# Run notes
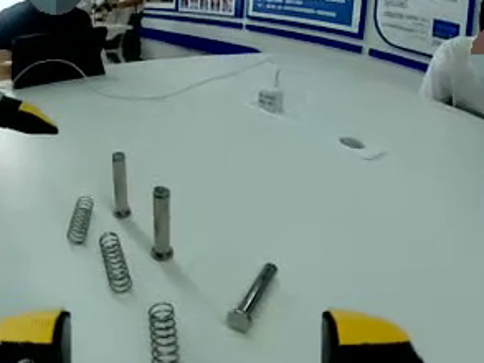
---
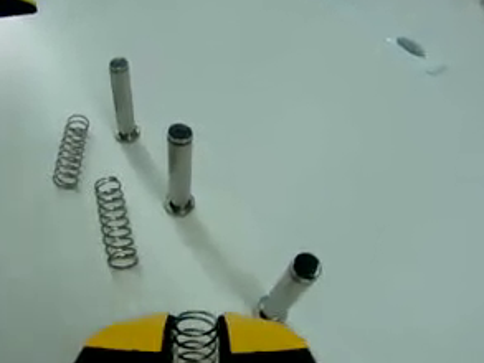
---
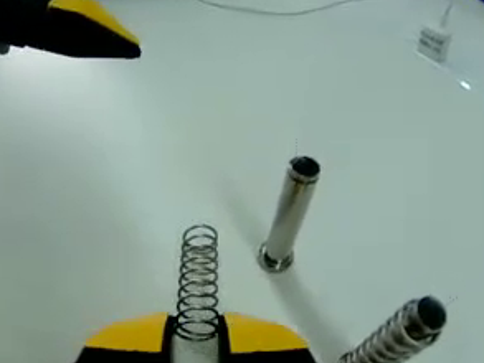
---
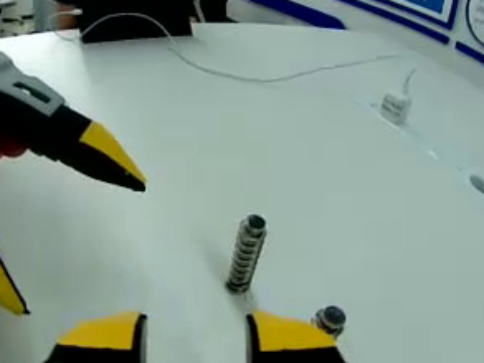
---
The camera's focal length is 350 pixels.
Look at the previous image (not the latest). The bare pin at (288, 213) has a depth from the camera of 0.13 m.
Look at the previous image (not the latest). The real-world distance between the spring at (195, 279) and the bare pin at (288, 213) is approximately 0.05 m.
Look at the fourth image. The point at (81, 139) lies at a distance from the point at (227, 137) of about 0.20 m.
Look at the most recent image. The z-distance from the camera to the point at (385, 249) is 0.27 m.
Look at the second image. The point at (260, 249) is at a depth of 0.19 m.
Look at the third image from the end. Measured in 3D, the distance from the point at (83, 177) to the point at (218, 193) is 0.08 m.
